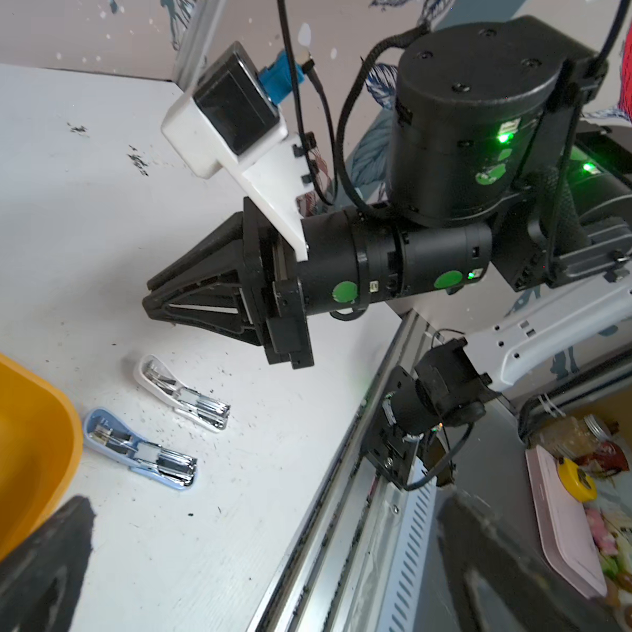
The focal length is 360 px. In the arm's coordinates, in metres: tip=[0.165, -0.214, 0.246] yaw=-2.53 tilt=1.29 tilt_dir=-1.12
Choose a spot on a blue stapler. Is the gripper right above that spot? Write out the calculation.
Blue stapler: at (139, 454)
Spot straight below the gripper: (87, 622)
Gap right in the image ≈ 0.006 m
Gap up in the image ≈ 0.102 m
Image right, in the arm's axes = (cos(yaw), sin(yaw)) = (cos(-2.53), sin(-2.53)) = (-0.819, -0.574)
Image up, in the arm's axes = (-sin(yaw), cos(yaw)) = (0.574, -0.819)
Move = gap right * image right + gap up * image up = 0.006 * (-0.819, -0.574) + 0.102 * (0.574, -0.819) = (0.054, -0.087) m
Goal = tip + move = (0.165, -0.214) + (0.054, -0.087) = (0.219, -0.301) m
Length of the move = sqrt(0.054^2 + (-0.087)^2) = 0.102 m
Lined up (within 0.02 m)? 0.102 >= 0.02, so no
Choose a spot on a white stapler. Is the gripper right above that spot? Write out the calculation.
White stapler: at (184, 393)
Spot straight below the gripper: (87, 622)
Gap right in the image ≈ 0.035 m
Gap up in the image ≈ 0.167 m
Image right, in the arm's axes = (cos(yaw), sin(yaw)) = (cos(-2.53), sin(-2.53)) = (-0.819, -0.574)
Image up, in the arm's axes = (-sin(yaw), cos(yaw)) = (0.574, -0.819)
Move = gap right * image right + gap up * image up = 0.035 * (-0.819, -0.574) + 0.167 * (0.574, -0.819) = (0.067, -0.157) m
Goal = tip + move = (0.165, -0.214) + (0.067, -0.157) = (0.232, -0.371) m
Length of the move = sqrt(0.067^2 + (-0.157)^2) = 0.171 m
Lined up (within 0.02 m)? 0.171 >= 0.02, so no
